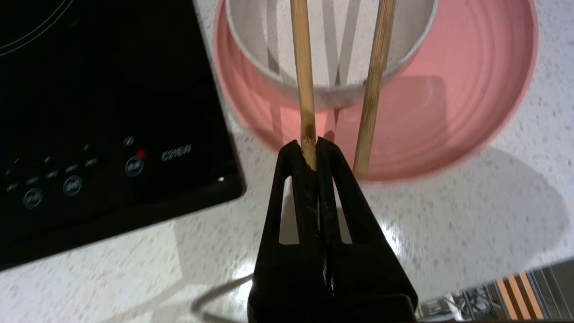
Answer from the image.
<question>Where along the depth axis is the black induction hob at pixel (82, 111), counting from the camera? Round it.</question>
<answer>23 cm</answer>
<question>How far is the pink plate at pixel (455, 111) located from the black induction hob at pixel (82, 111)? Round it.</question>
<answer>27 cm</answer>
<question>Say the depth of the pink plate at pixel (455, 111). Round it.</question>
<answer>21 cm</answer>
